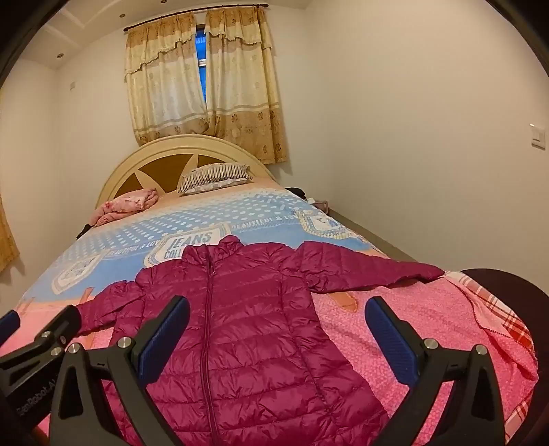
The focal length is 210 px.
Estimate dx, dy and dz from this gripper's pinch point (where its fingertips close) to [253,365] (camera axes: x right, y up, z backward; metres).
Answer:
(-0.036, -0.154, -0.145)

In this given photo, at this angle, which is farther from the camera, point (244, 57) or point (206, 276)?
point (244, 57)

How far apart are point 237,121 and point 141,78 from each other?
1112 mm

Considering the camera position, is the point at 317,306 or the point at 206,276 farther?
the point at 206,276

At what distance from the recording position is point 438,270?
423mm

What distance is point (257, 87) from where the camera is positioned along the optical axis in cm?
161.7

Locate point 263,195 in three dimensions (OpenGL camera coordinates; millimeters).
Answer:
(-75, 239, -1210)

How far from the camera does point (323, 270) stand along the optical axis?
483 millimetres

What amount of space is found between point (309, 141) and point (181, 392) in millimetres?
2133

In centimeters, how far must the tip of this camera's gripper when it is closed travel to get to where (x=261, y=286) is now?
33.4

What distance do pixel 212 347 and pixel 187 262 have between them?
341 millimetres

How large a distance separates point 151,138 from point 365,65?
1.91 metres

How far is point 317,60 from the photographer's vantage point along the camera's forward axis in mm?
1504

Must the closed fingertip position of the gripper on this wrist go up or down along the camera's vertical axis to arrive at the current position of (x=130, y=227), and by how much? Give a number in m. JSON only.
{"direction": "up", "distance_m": 0.092}

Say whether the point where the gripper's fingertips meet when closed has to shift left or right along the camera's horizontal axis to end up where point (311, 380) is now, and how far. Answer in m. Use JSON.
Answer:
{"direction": "right", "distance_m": 0.047}

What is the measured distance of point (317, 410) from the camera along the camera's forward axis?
0.659ft

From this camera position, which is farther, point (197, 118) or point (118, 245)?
point (197, 118)

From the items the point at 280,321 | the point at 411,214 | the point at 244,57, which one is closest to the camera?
the point at 280,321

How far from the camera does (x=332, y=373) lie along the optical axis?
247 mm

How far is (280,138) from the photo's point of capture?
6.035 ft

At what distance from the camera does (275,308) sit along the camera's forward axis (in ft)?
1.28

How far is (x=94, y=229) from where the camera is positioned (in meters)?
1.16

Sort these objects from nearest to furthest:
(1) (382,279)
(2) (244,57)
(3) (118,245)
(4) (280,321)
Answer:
(4) (280,321) → (1) (382,279) → (3) (118,245) → (2) (244,57)

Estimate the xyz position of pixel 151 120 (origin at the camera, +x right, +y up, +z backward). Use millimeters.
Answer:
(-1167, 1083, -1512)

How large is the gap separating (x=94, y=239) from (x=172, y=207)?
580 mm

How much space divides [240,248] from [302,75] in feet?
6.44

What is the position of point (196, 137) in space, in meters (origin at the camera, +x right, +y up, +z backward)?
(-0.718, 0.882, -1.659)
